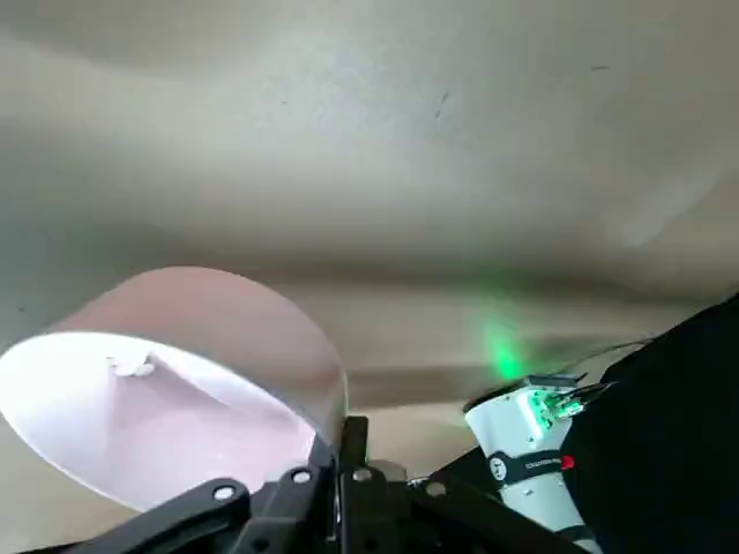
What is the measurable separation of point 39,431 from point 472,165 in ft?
0.95

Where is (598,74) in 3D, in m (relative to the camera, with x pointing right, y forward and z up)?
(0.147, 0.287, 0.132)

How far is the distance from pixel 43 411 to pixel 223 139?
170 millimetres

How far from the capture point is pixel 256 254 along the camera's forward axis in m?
0.35

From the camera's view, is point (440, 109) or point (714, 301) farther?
point (714, 301)

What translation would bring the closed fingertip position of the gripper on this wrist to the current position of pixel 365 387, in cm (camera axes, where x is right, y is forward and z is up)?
(0.1, 46.3, -9.5)

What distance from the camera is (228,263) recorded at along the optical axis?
1.145 ft

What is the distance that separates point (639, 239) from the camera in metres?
0.47

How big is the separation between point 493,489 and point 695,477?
0.48 meters

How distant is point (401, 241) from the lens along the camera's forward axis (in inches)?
14.87

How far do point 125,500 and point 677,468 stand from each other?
2.577 feet

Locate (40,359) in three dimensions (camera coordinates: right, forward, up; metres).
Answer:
(-0.102, 0.137, -0.025)

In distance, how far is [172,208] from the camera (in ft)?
0.96

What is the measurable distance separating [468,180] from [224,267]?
0.20 meters

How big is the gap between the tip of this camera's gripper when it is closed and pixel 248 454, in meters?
0.07

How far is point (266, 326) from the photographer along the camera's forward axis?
134mm

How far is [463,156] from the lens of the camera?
0.32 metres

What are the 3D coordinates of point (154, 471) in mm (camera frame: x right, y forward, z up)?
(-89, 182, -79)

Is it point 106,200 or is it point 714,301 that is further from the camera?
point 714,301

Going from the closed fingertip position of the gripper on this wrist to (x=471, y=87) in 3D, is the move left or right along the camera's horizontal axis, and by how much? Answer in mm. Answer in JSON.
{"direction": "right", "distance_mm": 70}

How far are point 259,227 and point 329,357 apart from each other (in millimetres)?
196

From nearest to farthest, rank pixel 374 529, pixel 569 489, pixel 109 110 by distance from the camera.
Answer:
pixel 374 529 → pixel 109 110 → pixel 569 489

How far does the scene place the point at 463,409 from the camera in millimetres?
818

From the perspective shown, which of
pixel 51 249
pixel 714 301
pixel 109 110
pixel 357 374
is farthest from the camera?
pixel 714 301

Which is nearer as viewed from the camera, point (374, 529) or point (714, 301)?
point (374, 529)

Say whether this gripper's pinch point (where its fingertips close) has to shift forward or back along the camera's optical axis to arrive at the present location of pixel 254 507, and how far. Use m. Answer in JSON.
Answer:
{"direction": "back", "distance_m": 0.051}

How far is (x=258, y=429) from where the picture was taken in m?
0.20
